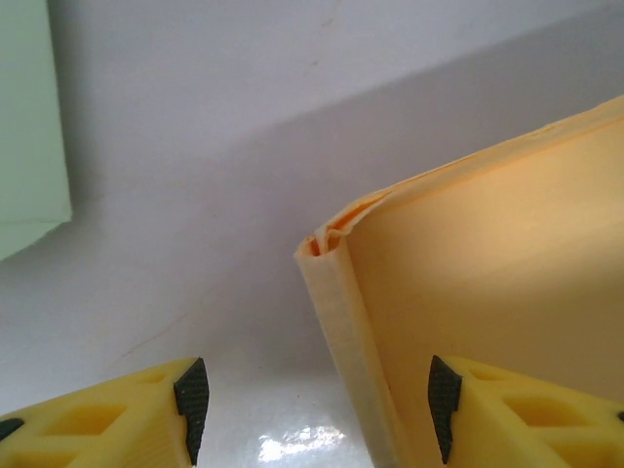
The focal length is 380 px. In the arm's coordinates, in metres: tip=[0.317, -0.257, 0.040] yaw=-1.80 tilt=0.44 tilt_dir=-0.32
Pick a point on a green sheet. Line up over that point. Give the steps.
Green sheet: pixel (35, 205)
Where the gripper would land: (315, 348)
Error right in the image ≈ -0.082 m
Error up in the image ≈ 0.044 m
Image right, in the arm's axes = (cos(yaw), sin(yaw)) = (cos(-1.80), sin(-1.80)) = (-0.227, -0.974)
Image up, in the arm's axes = (-sin(yaw), cos(yaw)) = (0.974, -0.227)
Move = error right × image right + error up × image up = -0.082 × (-0.227, -0.974) + 0.044 × (0.974, -0.227) = (0.061, 0.070) m
New position = tip + move = (0.317, -0.257) + (0.061, 0.070) = (0.378, -0.187) m
Length of the move = √(0.061² + 0.070²) = 0.093 m
Lined up to begin with (within 0.02 m)? 0.093 ≥ 0.02, so no
